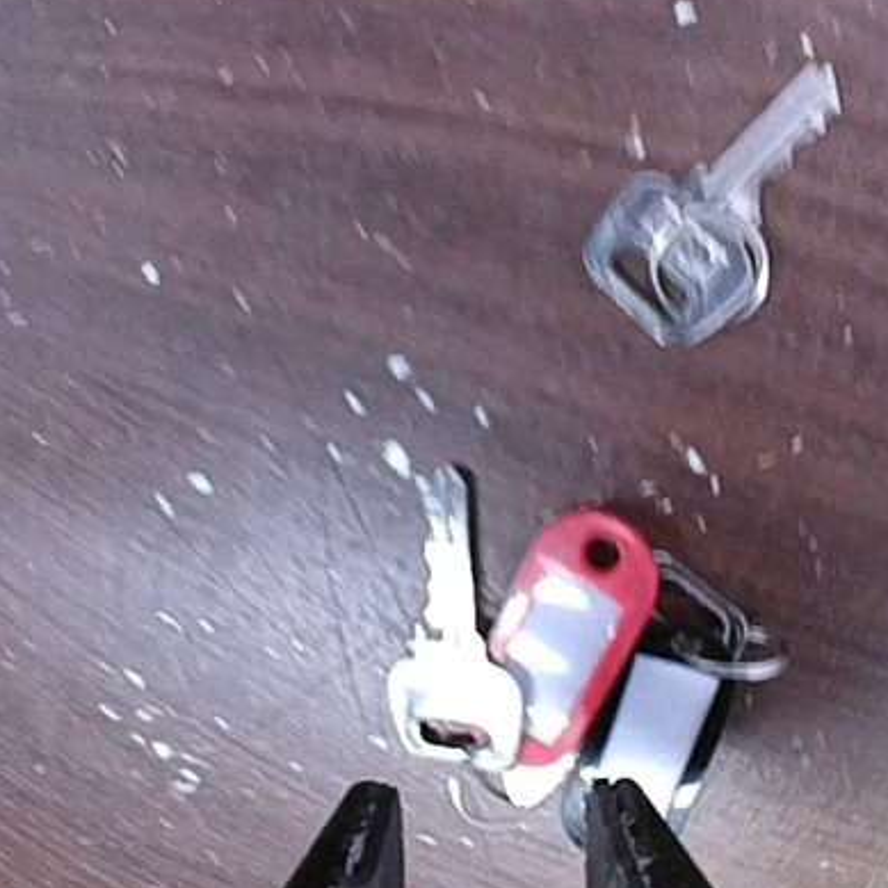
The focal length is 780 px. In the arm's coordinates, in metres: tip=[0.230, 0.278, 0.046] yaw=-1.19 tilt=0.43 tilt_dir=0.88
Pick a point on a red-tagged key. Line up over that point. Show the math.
Red-tagged key: at (574, 617)
Going straight down, the gripper lands at: (535, 714)
Error right in the picture ≈ 0.007 m
Error up in the picture ≈ 0.019 m
Picture right, in the arm's axes = (cos(yaw), sin(yaw)) = (cos(-1.19), sin(-1.19)) = (0.372, -0.928)
Picture up, in the arm's axes = (-sin(yaw), cos(yaw)) = (0.928, 0.372)
Move = error right * picture right + error up * picture up = 0.007 * (0.372, -0.928) + 0.019 * (0.928, 0.372) = (0.020, 0.001) m
New position = tip + move = (0.230, 0.278) + (0.020, 0.001) = (0.250, 0.279) m
Distance to move = sqrt(0.020^2 + 0.001^2) = 0.02002 m
Already lined up (within 0.02 m)? 0.02002 >= 0.02, so no
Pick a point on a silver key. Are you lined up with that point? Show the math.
Silver key: at (457, 704)
Going straight down, the gripper lands at: (535, 714)
Error right in the picture ≈ -0.014 m
Error up in the picture ≈ 0.001 m
Picture right, in the arm's axes = (cos(yaw), sin(yaw)) = (cos(-1.19), sin(-1.19)) = (0.372, -0.928)
Picture up, in the arm's axes = (-sin(yaw), cos(yaw)) = (0.928, 0.372)
Move = error right * picture right + error up * picture up = -0.014 * (0.372, -0.928) + 0.001 * (0.928, 0.372) = (-0.004, 0.013) m
New position = tip + move = (0.230, 0.278) + (-0.004, 0.013) = (0.226, 0.291) m
Distance to move = sqrt((-0.004)^2 + 0.013^2) = 0.014 m
Lined up (within 0.02 m)? 0.014 < 0.02, so yes
